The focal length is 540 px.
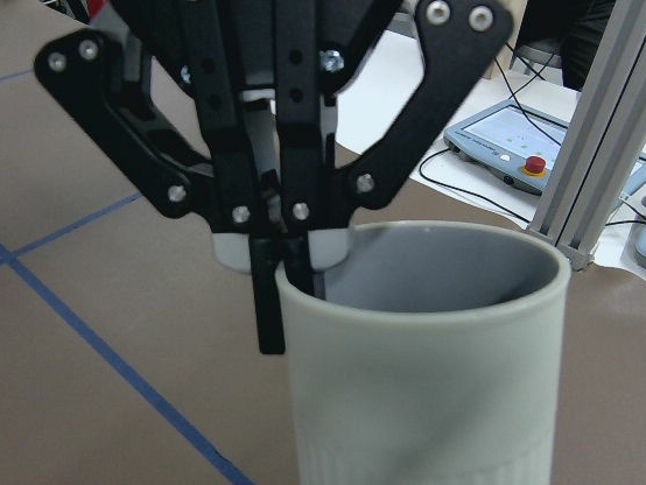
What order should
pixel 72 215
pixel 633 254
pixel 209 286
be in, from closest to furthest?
pixel 209 286 < pixel 72 215 < pixel 633 254

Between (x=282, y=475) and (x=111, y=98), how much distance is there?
295 millimetres

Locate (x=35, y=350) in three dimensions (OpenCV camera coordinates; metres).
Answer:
(-0.235, 0.088, 0.442)

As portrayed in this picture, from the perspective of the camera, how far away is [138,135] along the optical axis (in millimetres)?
166

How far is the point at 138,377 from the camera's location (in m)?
0.427

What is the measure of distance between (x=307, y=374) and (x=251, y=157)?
0.067 metres

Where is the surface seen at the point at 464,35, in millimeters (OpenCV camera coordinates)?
(36, -53, 137)

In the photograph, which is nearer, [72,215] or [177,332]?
[177,332]

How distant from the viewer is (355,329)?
0.469 ft

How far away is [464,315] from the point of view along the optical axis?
126 mm

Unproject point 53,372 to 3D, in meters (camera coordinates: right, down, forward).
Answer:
(-0.213, 0.102, 0.426)

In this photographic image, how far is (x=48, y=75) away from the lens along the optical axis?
158 mm

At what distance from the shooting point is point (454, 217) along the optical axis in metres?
0.611

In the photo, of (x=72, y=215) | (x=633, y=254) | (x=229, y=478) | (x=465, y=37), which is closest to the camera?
(x=465, y=37)

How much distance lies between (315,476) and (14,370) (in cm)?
35.1

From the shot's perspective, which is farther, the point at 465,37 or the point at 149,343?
the point at 149,343

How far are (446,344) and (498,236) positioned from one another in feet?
0.204

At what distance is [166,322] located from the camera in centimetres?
47.2

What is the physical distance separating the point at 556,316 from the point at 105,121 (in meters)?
0.140

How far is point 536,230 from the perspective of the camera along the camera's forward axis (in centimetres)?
55.4

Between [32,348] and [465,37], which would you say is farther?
[32,348]

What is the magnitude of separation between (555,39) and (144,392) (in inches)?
56.58

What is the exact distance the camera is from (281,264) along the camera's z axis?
0.168 metres
